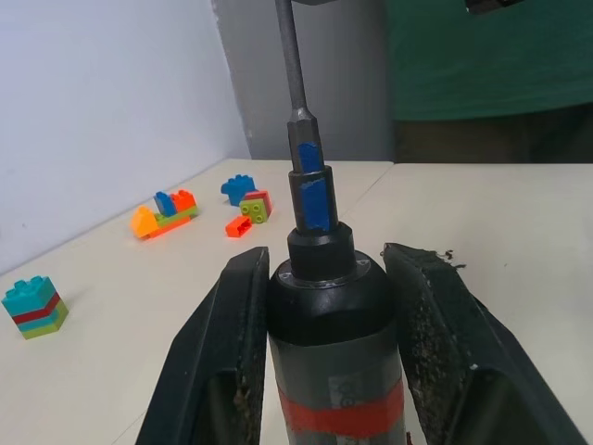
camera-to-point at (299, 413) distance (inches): 3.5
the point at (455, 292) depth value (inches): 2.7
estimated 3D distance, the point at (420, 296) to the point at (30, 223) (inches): 24.3
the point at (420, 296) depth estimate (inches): 2.8
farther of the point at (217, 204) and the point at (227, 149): point at (227, 149)
